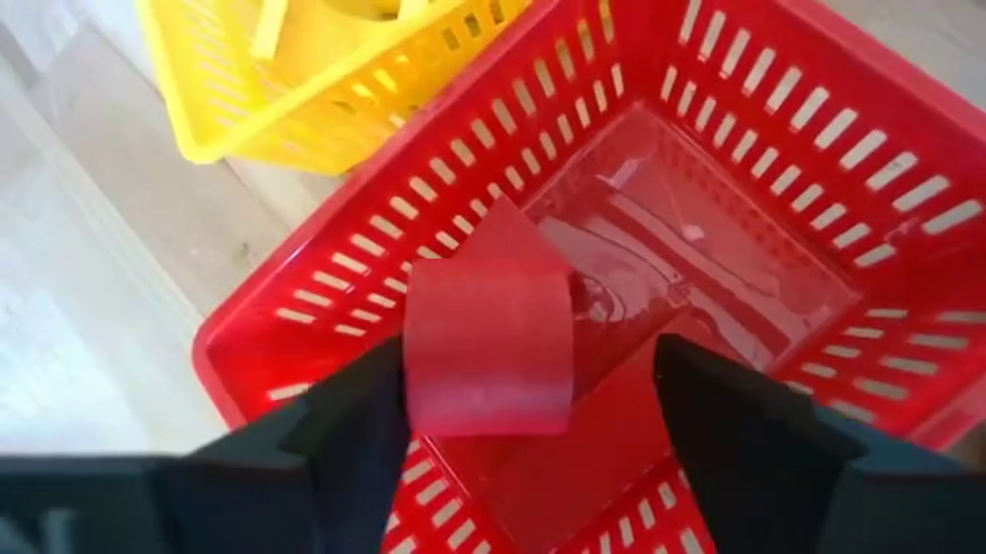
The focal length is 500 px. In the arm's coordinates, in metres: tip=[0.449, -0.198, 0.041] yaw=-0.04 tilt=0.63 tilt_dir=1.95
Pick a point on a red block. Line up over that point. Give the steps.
Red block: pixel (486, 347)
Spot straight below the gripper: (539, 357)
Gap right in the image ≈ -0.007 m
Gap up in the image ≈ 0.002 m
Image right, in the arm's axes = (cos(yaw), sin(yaw)) = (cos(-0.04), sin(-0.04)) = (0.999, -0.040)
Image up, in the arm's axes = (-sin(yaw), cos(yaw)) = (0.040, 0.999)
Move = gap right × image right + gap up × image up = -0.007 × (0.999, -0.040) + 0.002 × (0.040, 0.999) = (-0.007, 0.002) m
New position = tip + move = (0.449, -0.198) + (-0.007, 0.002) = (0.442, -0.196) m
Distance to move = √((-0.007)² + 0.002²) = 0.007 m
Lined up already (within 0.02 m)? 0.007 < 0.02, so yes
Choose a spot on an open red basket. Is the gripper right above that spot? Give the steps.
Open red basket: pixel (863, 231)
Spot straight below the gripper: (539, 357)
Gap right in the image ≈ 0.080 m
Gap up in the image ≈ 0.034 m
Image right, in the arm's axes = (cos(yaw), sin(yaw)) = (cos(-0.04), sin(-0.04)) = (0.999, -0.040)
Image up, in the arm's axes = (-sin(yaw), cos(yaw)) = (0.040, 0.999)
Move = gap right × image right + gap up × image up = 0.080 × (0.999, -0.040) + 0.034 × (0.040, 0.999) = (0.081, 0.031) m
New position = tip + move = (0.449, -0.198) + (0.081, 0.031) = (0.530, -0.167) m
Distance to move = √(0.081² + 0.031²) = 0.087 m
Lined up (within 0.02 m)? 0.087 ≥ 0.02, so no
